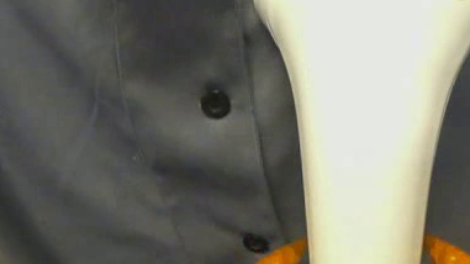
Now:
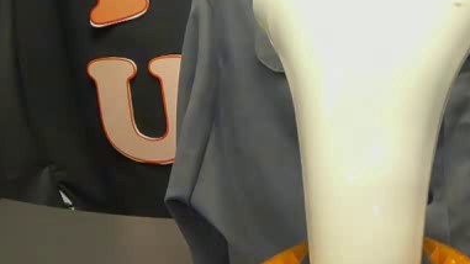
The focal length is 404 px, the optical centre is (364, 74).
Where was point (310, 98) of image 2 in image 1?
moved
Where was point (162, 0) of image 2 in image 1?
out of view
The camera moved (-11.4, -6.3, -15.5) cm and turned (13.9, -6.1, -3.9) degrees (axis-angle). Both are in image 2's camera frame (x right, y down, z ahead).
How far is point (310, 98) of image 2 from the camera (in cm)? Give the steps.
Same point in image 1: it moved, so can't triangulate
Depth by eye ≈ 12.3 cm
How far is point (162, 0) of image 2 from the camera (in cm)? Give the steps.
Same point in image 1: out of view, so can't triangulate
Depth by eye ≈ 94.4 cm
